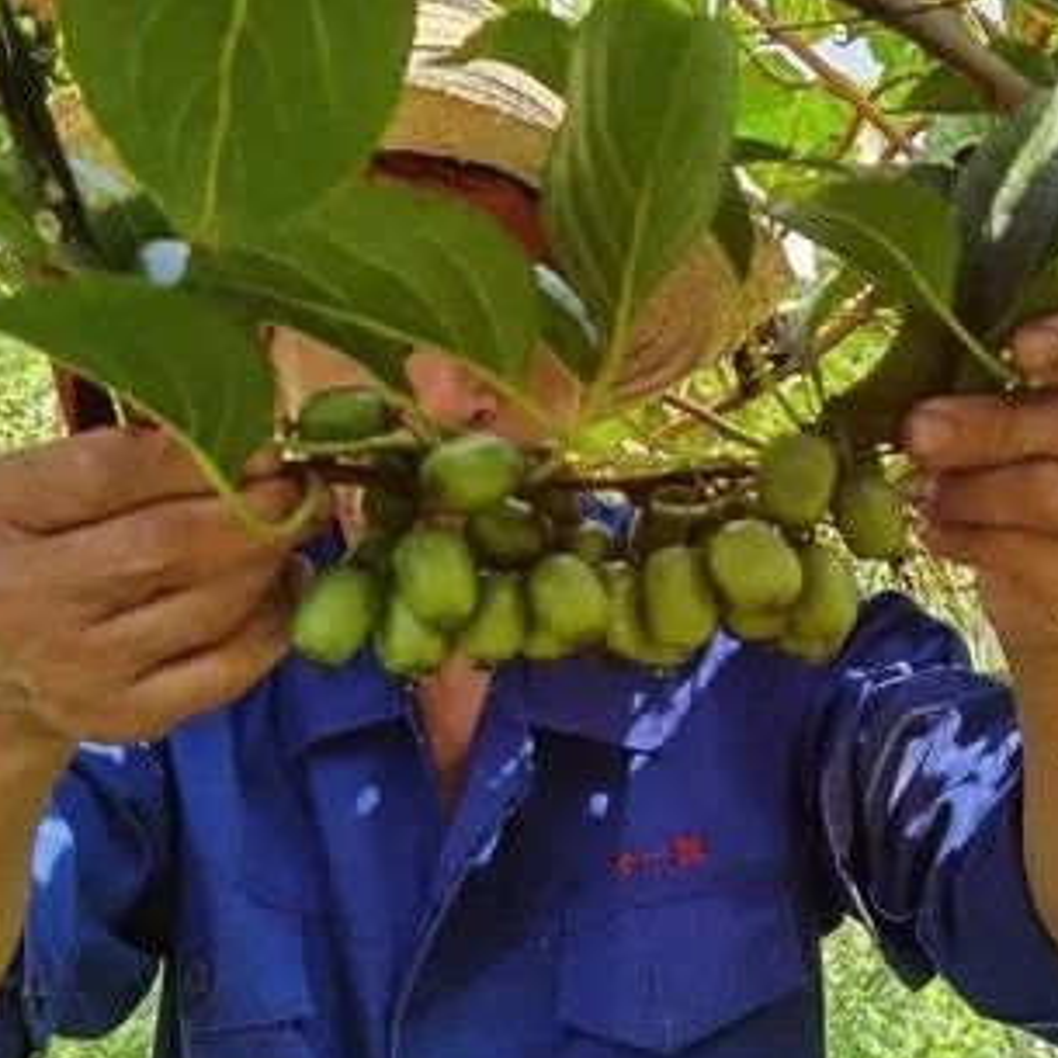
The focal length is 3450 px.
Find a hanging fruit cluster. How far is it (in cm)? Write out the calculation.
Pixel: (581, 563)
Opposite edges: (331, 570), (900, 556)
Span in the image = sqrt((900 - 331)^2 + (570 - 556)^2) = 569 px
True span ≈ 18.3 cm
Depth = focal length * true span / span in the image = 3450 * 18.3 / 569 = 111.0 cm
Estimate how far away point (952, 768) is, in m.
1.644
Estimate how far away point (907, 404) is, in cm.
114.1
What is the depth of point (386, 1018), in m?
1.781
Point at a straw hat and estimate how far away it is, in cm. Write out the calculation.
Pixel: (522, 147)
Opposite edges: (71, 98), (764, 313)
Span in the image = sqrt((764 - 71)^2 + (313 - 98)^2) = 726 px
True span ≈ 34.7 cm
Depth = focal length * true span / span in the image = 3450 * 34.7 / 726 = 164.9 cm
